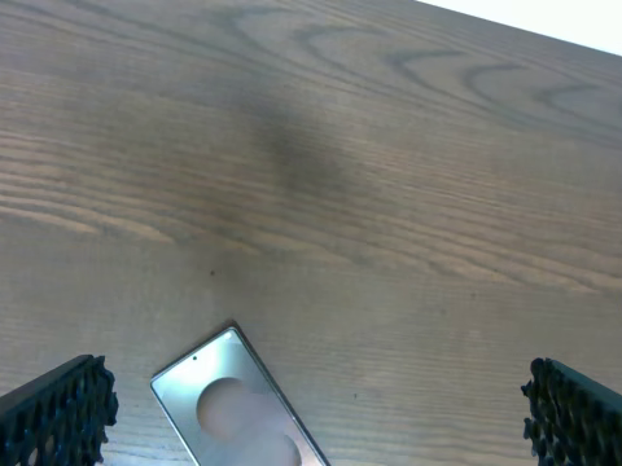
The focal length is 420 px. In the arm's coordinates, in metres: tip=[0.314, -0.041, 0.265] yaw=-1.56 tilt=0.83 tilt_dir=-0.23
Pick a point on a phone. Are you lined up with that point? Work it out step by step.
Phone: pixel (235, 420)
Going straight down, the gripper lands at: (242, 382)
Gap right in the picture ~ -0.003 m
Gap up in the picture ~ -0.028 m
Picture right, in the arm's axes = (cos(yaw), sin(yaw)) = (cos(-1.56), sin(-1.56)) = (0.011, -1.000)
Picture up, in the arm's axes = (-sin(yaw), cos(yaw)) = (1.000, 0.011)
Move = gap right * picture right + gap up * picture up = -0.003 * (0.011, -1.000) + (-0.028) * (1.000, 0.011) = (-0.028, 0.003) m
Goal = tip + move = (0.314, -0.041) + (-0.028, 0.003) = (0.286, -0.038) m
Length of the move = sqrt((-0.028)**2 + 0.003**2) = 0.028 m
Lined up (within 0.02 m)? 0.028 >= 0.02, so no
